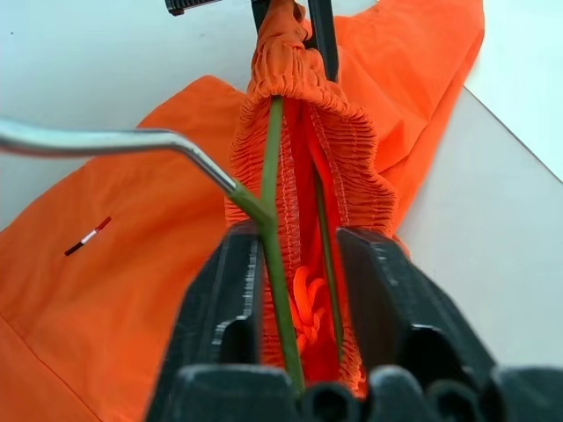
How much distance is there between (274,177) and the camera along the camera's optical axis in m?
0.110

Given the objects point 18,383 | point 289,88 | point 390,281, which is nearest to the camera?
point 390,281

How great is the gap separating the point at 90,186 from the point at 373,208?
0.636 feet

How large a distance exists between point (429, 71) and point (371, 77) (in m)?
0.056

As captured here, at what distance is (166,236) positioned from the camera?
22.1 centimetres

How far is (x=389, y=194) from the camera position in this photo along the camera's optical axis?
13.6cm

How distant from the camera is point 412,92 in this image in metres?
0.259

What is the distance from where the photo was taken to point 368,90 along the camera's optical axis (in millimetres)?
236

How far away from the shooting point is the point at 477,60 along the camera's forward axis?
0.311 meters

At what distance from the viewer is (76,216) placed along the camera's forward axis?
0.229 metres

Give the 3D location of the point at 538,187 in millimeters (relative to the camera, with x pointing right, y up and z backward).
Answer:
(204, 18, -266)

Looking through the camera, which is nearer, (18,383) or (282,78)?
(282,78)

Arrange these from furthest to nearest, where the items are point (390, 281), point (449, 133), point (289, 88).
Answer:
1. point (449, 133)
2. point (289, 88)
3. point (390, 281)

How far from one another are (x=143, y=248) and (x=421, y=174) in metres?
0.203

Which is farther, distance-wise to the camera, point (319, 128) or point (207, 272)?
point (319, 128)

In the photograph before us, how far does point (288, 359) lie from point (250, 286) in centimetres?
4.6

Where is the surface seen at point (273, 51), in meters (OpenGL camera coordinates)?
(-0.001, 0.058, -0.125)

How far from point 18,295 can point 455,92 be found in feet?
1.168

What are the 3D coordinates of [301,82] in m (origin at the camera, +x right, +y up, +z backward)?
(0.008, 0.044, -0.118)

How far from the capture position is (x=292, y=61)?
0.122 meters

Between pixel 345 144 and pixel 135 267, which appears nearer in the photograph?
pixel 345 144

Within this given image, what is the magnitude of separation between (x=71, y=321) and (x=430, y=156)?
0.888ft

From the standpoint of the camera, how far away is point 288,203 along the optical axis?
13.5 centimetres
